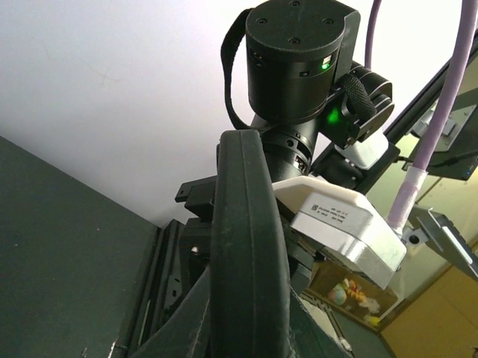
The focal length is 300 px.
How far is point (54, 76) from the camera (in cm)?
58.2
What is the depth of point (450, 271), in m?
2.959
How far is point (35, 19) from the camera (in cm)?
54.5
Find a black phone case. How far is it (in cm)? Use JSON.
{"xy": [246, 246], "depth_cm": 6.0}
